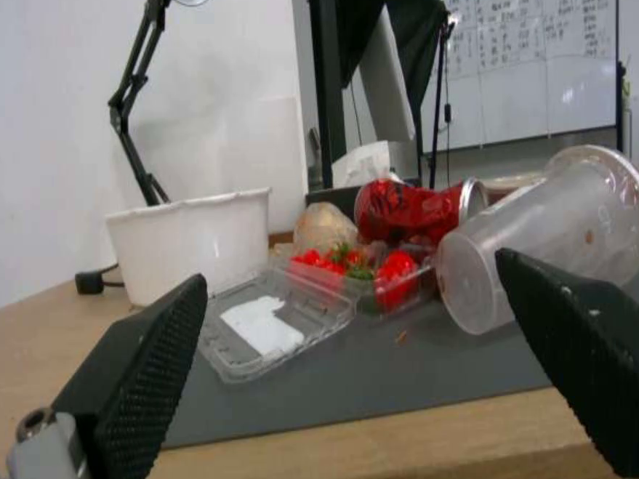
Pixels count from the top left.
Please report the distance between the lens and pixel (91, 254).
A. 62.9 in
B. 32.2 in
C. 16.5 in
B.
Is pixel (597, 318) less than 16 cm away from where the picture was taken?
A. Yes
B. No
A.
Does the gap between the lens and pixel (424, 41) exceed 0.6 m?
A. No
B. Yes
B.
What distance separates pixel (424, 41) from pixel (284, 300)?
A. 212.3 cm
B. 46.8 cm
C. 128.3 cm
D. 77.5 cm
C.
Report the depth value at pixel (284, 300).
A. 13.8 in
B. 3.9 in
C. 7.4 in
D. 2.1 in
A.
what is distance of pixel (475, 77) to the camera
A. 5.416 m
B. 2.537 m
B.
